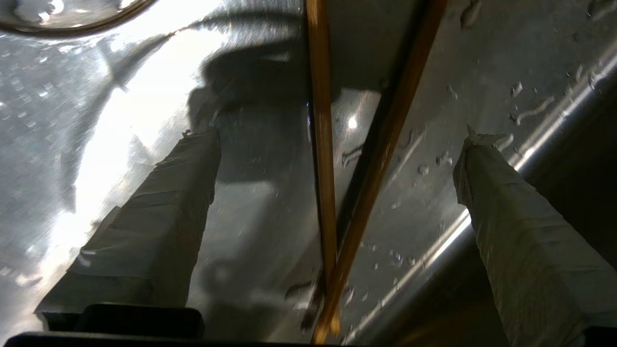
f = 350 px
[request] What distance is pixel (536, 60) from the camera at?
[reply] 15.6 cm.
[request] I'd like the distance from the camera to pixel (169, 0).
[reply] I'd estimate 12.1 cm.
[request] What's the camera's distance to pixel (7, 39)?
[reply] Around 11.7 cm.
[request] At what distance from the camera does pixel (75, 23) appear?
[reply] It's roughly 11.9 cm from the lens.
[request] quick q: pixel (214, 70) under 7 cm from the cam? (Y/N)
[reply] N.
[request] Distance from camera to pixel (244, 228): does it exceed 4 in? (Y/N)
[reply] Y.
